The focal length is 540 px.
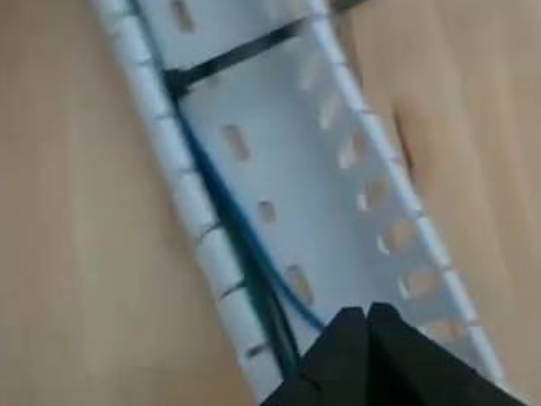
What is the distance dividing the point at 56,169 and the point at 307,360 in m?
0.11

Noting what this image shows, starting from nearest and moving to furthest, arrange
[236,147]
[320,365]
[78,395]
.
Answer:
[320,365]
[78,395]
[236,147]

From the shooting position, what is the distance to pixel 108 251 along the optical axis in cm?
15.7

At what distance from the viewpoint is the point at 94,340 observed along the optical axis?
0.15 metres

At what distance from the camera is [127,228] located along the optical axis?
16.0 cm

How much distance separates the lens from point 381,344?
0.09 metres

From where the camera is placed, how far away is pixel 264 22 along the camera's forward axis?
0.601 ft

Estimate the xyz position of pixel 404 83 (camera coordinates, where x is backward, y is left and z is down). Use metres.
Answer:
(-0.187, -0.047, -0.042)

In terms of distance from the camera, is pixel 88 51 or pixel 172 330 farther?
pixel 88 51

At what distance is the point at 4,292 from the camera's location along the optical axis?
0.15 meters

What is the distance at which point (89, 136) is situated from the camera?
0.550 feet

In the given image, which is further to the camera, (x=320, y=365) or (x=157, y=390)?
(x=157, y=390)

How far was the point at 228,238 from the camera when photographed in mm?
161

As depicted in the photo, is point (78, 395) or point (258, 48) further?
point (258, 48)

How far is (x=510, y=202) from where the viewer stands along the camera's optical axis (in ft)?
0.58

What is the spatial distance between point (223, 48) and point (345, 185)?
6.0cm

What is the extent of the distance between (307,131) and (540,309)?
9.5 centimetres

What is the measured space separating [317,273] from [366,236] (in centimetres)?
1.9

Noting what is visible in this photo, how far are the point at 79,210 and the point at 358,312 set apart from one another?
0.312 feet

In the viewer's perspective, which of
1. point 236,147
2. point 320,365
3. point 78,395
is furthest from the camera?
point 236,147

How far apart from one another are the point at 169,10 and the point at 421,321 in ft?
0.42

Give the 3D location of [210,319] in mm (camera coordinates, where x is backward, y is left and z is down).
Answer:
(-154, 17, 33)

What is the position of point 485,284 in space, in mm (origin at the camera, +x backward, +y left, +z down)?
(-167, -70, 26)
